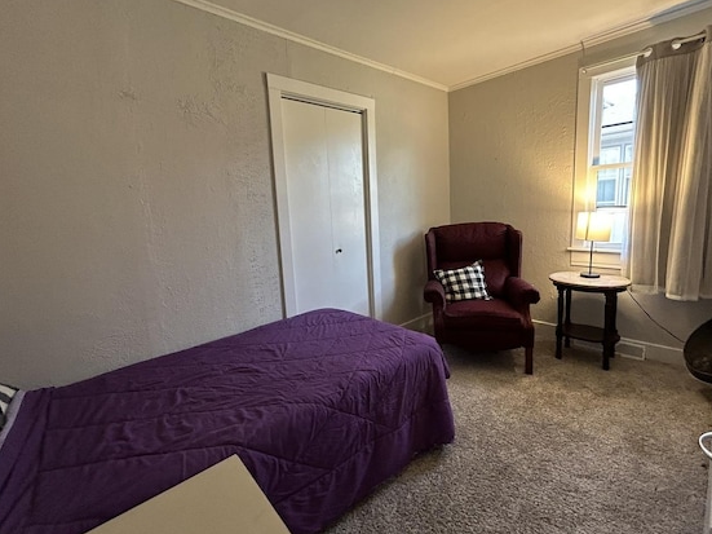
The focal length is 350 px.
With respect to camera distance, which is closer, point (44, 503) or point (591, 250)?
point (44, 503)

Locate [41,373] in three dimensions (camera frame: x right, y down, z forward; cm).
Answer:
(-146, 49, 165)

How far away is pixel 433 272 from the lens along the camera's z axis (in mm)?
3101

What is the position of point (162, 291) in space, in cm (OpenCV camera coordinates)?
(-108, 13, 197)

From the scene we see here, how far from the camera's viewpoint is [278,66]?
231 centimetres

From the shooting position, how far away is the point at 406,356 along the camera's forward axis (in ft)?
5.64

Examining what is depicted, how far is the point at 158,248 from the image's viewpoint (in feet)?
6.34

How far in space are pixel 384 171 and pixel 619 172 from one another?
1.88m

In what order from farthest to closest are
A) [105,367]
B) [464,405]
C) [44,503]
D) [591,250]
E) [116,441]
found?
[591,250] > [464,405] > [105,367] > [116,441] > [44,503]

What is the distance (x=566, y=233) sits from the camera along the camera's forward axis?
9.86ft

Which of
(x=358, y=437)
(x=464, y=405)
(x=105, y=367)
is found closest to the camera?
(x=358, y=437)

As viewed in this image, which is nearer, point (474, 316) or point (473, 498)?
point (473, 498)

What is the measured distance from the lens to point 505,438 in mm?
1896

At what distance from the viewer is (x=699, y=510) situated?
1401 millimetres

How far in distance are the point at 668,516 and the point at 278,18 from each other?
3.17 metres

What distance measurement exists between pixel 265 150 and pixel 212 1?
85 cm

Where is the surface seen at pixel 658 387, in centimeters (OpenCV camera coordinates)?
(199, 79, 229)

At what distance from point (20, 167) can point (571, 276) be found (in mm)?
3465

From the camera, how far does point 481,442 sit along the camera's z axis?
1880 millimetres

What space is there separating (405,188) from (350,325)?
1694 mm

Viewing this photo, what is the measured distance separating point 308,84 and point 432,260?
176 centimetres

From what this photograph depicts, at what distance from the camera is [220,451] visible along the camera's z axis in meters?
1.13
